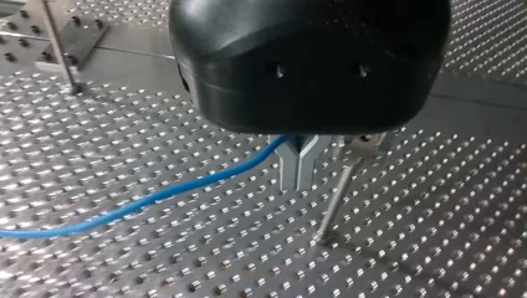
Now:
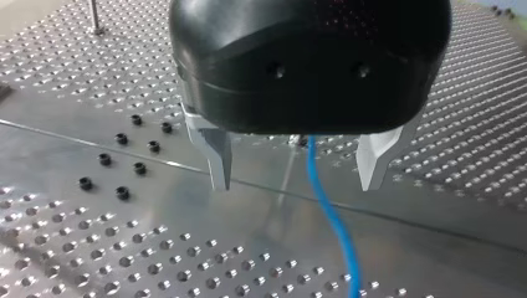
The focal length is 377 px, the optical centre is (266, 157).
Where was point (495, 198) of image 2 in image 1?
[465, 72]
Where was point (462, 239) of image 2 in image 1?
[442, 98]
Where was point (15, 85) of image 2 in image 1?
[108, 24]
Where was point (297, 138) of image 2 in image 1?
hidden
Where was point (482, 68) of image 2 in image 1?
out of view
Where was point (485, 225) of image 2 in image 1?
[457, 89]
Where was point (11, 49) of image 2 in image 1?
out of view
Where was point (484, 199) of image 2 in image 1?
[457, 73]
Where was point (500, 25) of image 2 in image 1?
out of view
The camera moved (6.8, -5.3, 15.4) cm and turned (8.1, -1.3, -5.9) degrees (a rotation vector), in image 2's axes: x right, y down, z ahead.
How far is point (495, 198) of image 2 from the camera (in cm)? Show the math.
Same point in image 1: (465, 72)
Lens distortion: small
Without the rotation = (465, 72) rotated by (-8.1, 1.3, 5.9) degrees = (477, 147)
Disparity in y = 147 - 198 = -51 px
Pixels from centre = 147 - 157 = -10 px
Depth = (focal length * move down - pixels from centre * move ahead) / disparity = (377 * (-5.3) - (-10) * 15.4) / (-51) = (-1998.1 - (-154)) / (-51) = -1844.1 / (-51) = 36.2 cm
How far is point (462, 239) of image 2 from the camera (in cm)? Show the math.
Same point in image 1: (442, 98)
Lens distortion: small
Without the rotation = (442, 98) rotated by (-8.1, 1.3, 5.9) degrees = (453, 170)
Disparity in y = 170 - 239 = -69 px
Pixels from centre = 170 - 157 = 13 px
Depth = (focal length * move down - pixels from centre * move ahead) / disparity = (377 * (-5.3) - 13 * 15.4) / (-69) = (-1998.1 - 200.2) / (-69) = -2198.3 / (-69) = 31.9 cm
